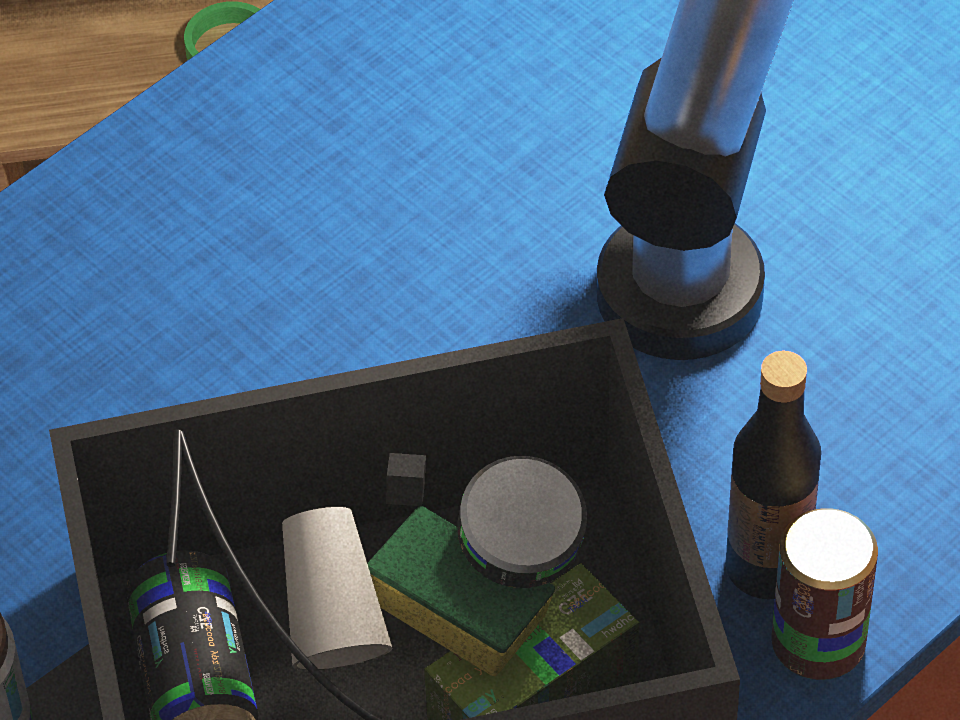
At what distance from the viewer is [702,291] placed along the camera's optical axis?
98.34 inches

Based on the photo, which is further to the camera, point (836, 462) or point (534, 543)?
point (836, 462)

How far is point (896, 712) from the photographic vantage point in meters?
3.34

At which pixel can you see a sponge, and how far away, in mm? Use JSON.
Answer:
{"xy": [453, 594], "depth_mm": 2247}

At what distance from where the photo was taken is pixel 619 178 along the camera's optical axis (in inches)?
93.86

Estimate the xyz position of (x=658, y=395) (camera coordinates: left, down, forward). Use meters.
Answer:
(-0.132, 0.026, 2.502)

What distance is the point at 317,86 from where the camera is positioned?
2.69m

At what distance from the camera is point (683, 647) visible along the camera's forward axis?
226.9cm

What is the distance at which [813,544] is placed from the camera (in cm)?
227.2

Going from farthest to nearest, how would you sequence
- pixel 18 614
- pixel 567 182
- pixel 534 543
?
pixel 567 182
pixel 18 614
pixel 534 543

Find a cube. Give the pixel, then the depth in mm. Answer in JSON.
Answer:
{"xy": [405, 479], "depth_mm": 2283}

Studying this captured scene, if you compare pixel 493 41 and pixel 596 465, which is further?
pixel 493 41

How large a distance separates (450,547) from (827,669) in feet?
0.92

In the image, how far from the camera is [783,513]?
2307 millimetres

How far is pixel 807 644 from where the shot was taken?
231.3cm

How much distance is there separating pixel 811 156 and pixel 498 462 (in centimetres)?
50.3

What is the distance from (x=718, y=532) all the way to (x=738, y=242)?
0.24 meters

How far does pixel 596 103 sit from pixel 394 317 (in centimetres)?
26.4

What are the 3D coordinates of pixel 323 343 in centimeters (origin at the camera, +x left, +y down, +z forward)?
(11.7, -1.2, 253.8)
